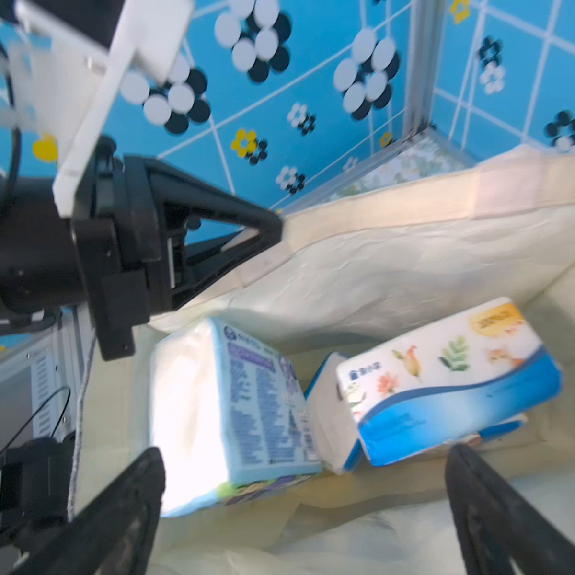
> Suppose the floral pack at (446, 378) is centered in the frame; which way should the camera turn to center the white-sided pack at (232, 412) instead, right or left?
Left
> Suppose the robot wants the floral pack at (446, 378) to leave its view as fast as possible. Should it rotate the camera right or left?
Left
